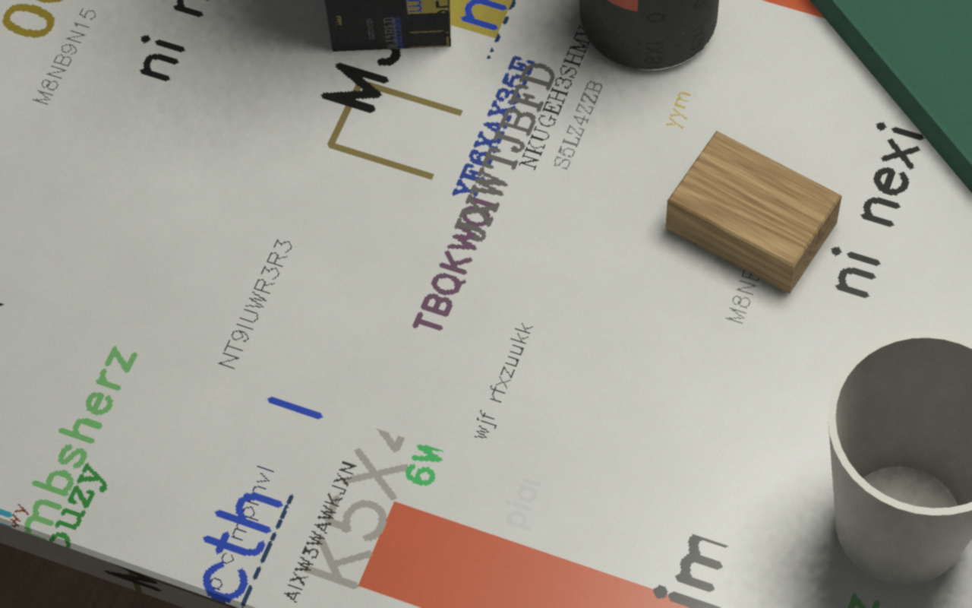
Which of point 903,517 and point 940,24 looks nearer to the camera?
point 903,517

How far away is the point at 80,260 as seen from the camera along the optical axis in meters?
1.159

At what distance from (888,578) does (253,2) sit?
41.7cm

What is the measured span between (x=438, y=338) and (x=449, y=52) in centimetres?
15.4

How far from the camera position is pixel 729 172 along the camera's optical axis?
113.9cm

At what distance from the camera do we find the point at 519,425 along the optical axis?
111.2cm

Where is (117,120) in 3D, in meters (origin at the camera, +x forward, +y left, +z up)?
(1.194, 0.175, 0.087)

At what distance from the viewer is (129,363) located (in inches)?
44.59

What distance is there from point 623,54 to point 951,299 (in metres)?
0.192

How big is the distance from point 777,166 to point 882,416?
14.2 cm

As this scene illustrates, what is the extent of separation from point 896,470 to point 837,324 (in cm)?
7.7

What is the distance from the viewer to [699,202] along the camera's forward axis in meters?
1.132

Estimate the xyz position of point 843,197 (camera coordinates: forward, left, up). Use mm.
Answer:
(1161, -165, 49)

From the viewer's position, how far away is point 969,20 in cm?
120.2

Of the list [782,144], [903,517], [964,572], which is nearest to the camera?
[903,517]

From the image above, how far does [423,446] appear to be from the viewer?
3.637ft

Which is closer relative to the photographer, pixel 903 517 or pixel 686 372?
pixel 903 517

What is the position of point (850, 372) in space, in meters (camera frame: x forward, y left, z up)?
(1.006, -0.146, -0.027)

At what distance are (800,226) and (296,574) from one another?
27.1 cm

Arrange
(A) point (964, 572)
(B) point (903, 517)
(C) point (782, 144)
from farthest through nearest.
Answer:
(C) point (782, 144) → (A) point (964, 572) → (B) point (903, 517)

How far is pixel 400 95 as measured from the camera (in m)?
1.196

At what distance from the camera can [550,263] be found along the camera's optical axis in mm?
1150

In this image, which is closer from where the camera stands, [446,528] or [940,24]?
[446,528]
